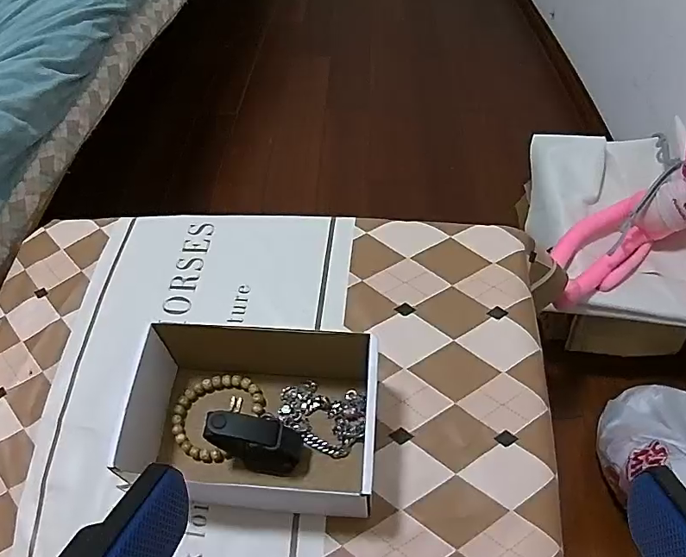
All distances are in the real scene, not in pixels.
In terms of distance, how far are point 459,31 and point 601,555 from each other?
173.0 centimetres

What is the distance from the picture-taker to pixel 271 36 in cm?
176.9

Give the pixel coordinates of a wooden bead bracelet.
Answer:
(192, 398)

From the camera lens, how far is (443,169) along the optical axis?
1.28 metres

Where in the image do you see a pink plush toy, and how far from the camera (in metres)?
(661, 213), 0.786 metres

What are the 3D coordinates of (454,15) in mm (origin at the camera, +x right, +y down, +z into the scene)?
(405, -1032, 1860)

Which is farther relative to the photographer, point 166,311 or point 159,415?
point 166,311

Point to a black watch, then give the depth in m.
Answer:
[254,437], 0.357 m

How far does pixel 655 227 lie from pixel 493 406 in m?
0.60

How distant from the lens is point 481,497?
36.8cm

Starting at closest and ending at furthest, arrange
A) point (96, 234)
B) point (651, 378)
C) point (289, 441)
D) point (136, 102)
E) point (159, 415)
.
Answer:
point (289, 441) → point (159, 415) → point (96, 234) → point (651, 378) → point (136, 102)

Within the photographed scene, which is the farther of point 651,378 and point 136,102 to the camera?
point 136,102

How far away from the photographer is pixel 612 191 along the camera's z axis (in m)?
0.93

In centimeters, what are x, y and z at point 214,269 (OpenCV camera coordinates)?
(-12.9, -1.0, 52.1)

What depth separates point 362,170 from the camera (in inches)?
50.81

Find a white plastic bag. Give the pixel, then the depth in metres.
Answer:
[670, 447], 0.641 metres

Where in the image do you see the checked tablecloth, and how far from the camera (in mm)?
(455, 386), 429 mm

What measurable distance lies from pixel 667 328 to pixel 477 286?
1.739 feet

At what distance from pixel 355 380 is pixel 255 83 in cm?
135.6

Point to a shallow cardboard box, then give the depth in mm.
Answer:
(135, 396), 370 mm

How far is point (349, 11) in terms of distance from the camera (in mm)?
1890

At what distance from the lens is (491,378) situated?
16.97 inches

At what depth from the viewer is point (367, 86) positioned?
152.6cm
